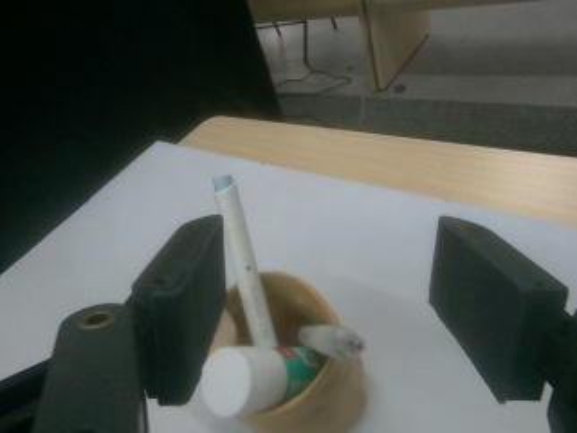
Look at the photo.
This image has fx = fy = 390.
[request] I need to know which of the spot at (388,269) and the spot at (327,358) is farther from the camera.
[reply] spot at (388,269)
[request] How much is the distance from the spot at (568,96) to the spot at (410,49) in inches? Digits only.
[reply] 28.2
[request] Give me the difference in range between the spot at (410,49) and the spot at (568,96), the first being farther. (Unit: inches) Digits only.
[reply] 18.0
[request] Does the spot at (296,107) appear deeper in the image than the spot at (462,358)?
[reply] yes
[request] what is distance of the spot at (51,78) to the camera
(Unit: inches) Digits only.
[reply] 36.6
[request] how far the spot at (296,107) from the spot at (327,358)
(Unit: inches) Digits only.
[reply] 69.9
